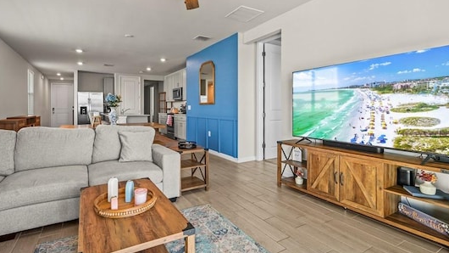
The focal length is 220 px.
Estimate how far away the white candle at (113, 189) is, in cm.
156.5
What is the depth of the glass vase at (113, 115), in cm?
393.8
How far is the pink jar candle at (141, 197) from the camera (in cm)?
155.0
